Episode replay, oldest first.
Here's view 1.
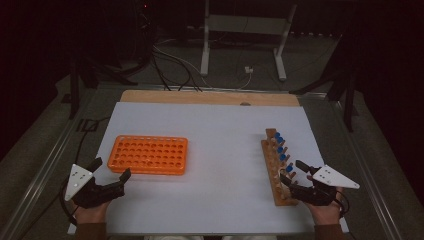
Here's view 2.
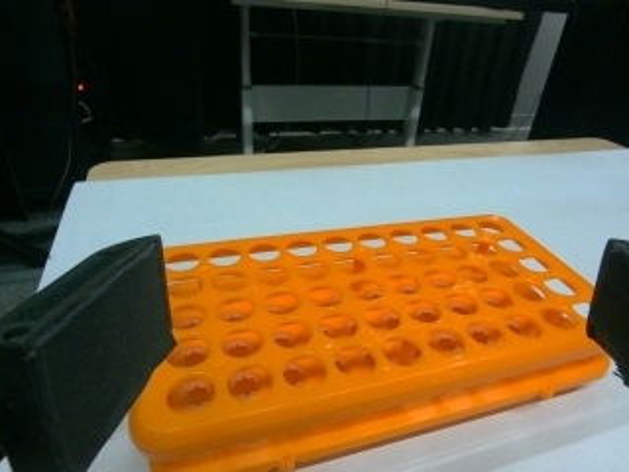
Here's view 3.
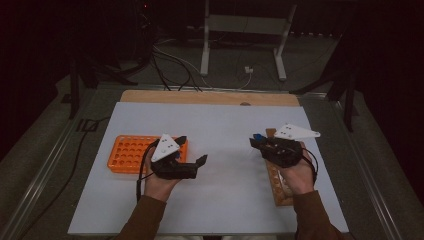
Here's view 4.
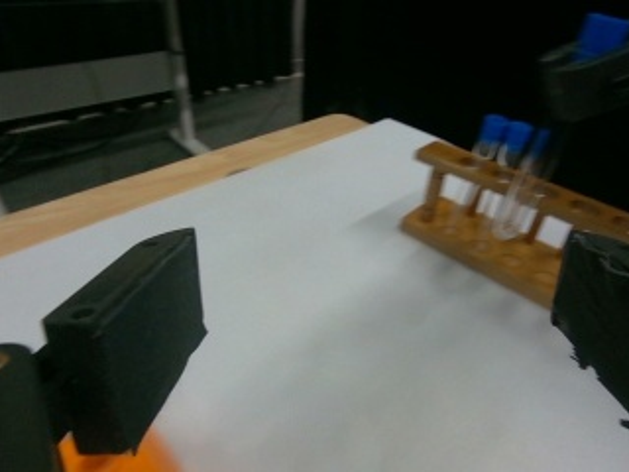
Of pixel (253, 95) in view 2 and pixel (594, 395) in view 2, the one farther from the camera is pixel (253, 95) in view 2.
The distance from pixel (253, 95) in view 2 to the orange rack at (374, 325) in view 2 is 65.2 inches.
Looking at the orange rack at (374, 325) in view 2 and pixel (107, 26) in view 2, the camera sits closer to the orange rack at (374, 325) in view 2.
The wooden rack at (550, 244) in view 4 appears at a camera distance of 14.9 inches.
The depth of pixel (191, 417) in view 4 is 9.9 inches.
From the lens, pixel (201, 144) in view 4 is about 72.9 inches away.
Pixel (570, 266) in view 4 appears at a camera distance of 3.4 inches.
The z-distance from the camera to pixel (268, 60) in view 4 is 97.3 inches.
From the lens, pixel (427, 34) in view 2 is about 67.0 inches away.
